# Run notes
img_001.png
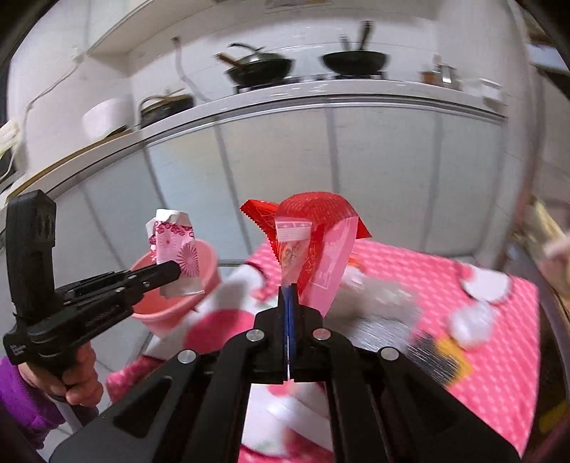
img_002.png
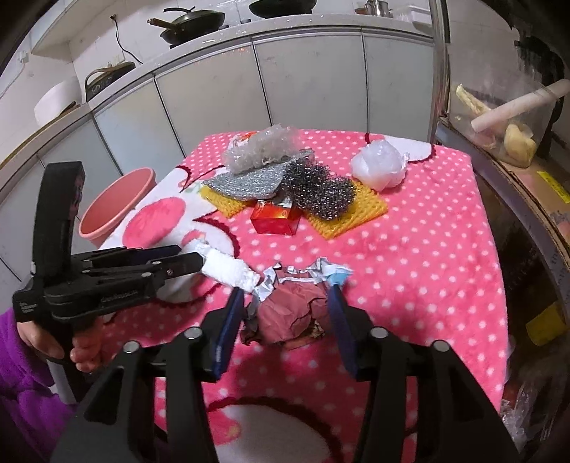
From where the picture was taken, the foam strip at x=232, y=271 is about 0.183 meters away.
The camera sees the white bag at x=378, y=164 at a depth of 0.214 meters.
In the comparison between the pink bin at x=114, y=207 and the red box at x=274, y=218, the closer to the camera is the red box.
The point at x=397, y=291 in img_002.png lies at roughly 0.157 meters from the camera.
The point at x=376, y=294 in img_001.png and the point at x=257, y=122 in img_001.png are 0.681 meters apart.
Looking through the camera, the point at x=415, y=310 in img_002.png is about 0.142 meters away.
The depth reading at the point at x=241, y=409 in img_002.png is 0.113 meters.
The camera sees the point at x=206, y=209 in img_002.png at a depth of 0.276 meters.
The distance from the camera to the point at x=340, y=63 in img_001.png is 0.688 meters.
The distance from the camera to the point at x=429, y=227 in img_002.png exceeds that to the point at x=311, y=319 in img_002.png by 0.064 meters.
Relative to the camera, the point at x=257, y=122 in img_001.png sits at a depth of 0.679 meters.
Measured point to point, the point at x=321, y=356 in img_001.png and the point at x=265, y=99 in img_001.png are 0.741 meters apart.
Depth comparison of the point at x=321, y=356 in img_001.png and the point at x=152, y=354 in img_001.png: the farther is the point at x=152, y=354 in img_001.png.
